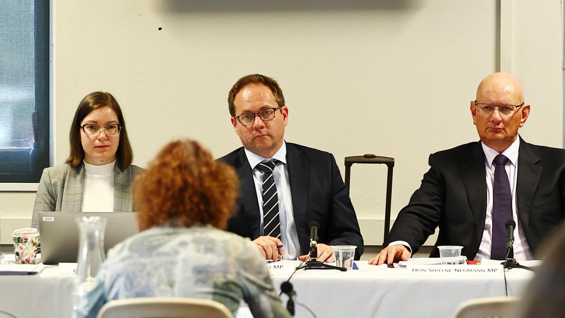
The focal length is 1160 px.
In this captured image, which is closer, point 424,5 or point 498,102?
point 498,102

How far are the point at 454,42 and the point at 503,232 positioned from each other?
230 cm

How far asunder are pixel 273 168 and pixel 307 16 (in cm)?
209

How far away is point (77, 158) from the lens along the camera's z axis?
5852 mm

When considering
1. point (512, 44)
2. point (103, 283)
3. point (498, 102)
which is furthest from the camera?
point (512, 44)

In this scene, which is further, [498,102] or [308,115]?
[308,115]

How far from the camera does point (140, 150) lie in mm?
7516

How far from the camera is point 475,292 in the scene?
3.90 metres

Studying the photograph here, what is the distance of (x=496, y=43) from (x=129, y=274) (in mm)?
5128

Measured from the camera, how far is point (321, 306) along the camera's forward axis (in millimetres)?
3896

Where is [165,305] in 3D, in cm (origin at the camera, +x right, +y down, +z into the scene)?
(-25, 31, 244)

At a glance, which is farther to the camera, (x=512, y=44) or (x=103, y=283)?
(x=512, y=44)

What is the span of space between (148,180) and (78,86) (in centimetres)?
474

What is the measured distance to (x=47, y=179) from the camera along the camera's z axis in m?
5.73

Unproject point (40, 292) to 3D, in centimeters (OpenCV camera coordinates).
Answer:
(-82, 45, 395)

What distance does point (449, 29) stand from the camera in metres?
7.42

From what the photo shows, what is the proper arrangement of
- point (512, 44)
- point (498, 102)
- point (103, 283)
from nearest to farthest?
point (103, 283), point (498, 102), point (512, 44)

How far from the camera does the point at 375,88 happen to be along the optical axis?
7461 millimetres

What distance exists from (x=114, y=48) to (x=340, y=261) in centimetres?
358

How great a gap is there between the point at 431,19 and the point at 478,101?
1667mm

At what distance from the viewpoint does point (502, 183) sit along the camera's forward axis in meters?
5.53

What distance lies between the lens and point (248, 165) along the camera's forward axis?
5.60 meters

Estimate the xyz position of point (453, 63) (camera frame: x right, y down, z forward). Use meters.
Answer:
(1.09, -0.61, 7.43)
